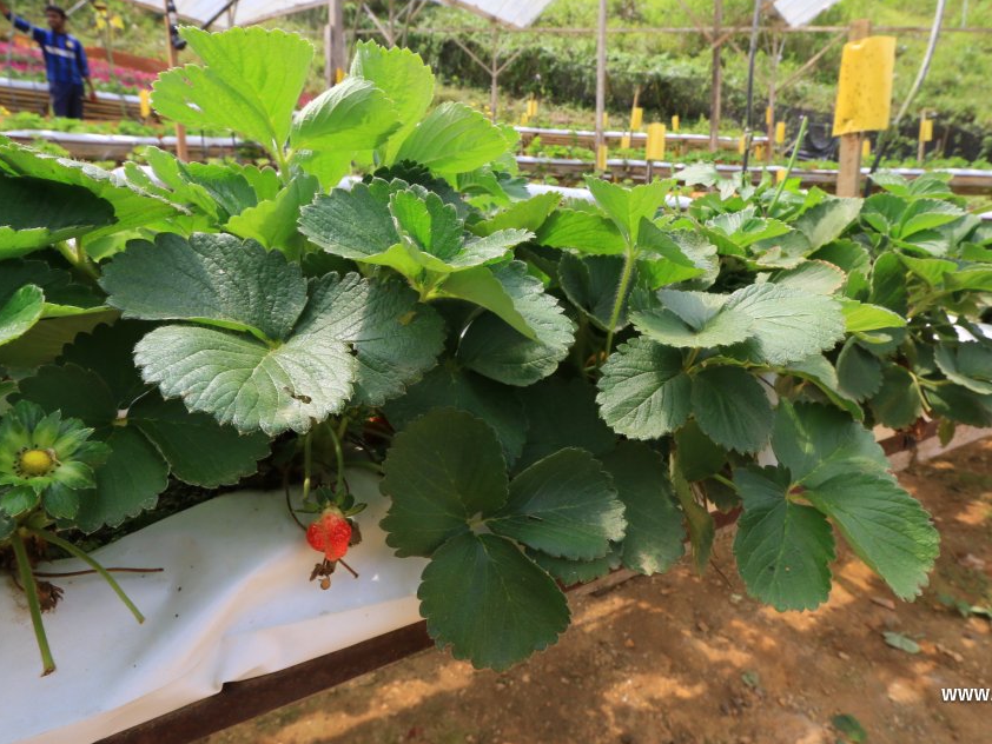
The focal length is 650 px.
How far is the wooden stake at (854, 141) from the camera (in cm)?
94.1
